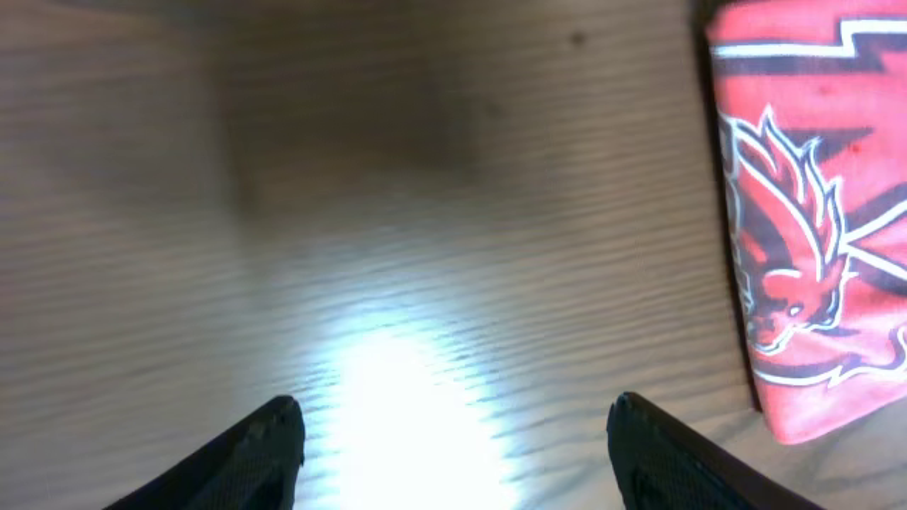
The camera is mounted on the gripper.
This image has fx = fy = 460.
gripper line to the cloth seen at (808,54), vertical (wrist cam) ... up: 0.065 meters
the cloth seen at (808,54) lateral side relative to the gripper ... right
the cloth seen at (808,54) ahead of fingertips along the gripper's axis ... 0.100 meters
